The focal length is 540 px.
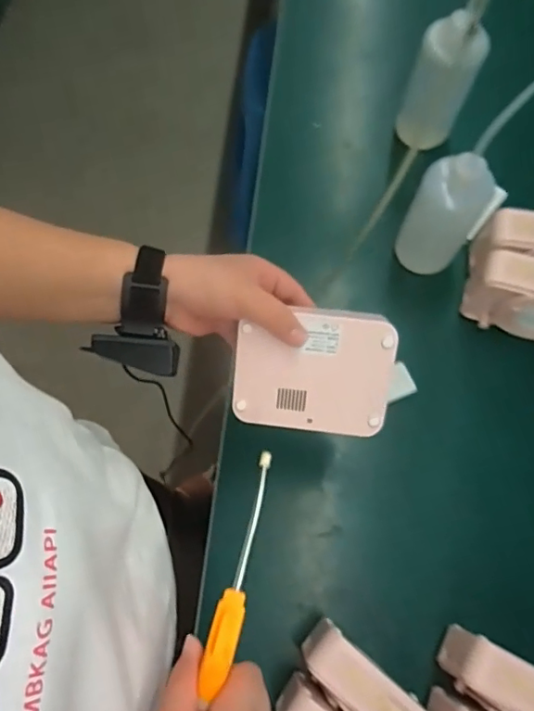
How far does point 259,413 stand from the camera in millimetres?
460

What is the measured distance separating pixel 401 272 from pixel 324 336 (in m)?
0.349

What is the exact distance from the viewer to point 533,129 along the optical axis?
86.5 centimetres

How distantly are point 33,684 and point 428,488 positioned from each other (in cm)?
57.9

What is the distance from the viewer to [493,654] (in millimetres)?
495

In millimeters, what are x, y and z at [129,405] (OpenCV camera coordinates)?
(-303, 112, 1159)

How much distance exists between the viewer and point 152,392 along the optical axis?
45.36 inches

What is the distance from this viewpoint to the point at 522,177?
887 millimetres

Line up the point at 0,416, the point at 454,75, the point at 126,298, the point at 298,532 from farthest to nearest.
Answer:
the point at 454,75 → the point at 298,532 → the point at 126,298 → the point at 0,416

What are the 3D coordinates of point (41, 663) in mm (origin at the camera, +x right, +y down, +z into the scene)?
(-97, 133, 216)

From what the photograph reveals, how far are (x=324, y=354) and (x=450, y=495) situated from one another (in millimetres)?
361

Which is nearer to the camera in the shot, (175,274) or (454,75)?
(175,274)

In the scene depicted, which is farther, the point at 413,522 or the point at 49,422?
the point at 413,522

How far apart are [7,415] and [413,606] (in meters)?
0.561

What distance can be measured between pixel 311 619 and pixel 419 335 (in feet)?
1.262

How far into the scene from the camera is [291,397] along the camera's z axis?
1.496 feet

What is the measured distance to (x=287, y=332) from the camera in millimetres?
434

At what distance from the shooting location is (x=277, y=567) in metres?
0.618

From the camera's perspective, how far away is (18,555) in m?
0.212

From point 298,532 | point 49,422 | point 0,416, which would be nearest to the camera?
point 0,416

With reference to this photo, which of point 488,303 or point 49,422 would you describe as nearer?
point 49,422

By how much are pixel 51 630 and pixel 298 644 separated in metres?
0.425

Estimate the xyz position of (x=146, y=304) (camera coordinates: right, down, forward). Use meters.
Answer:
(-0.096, -0.040, 0.429)
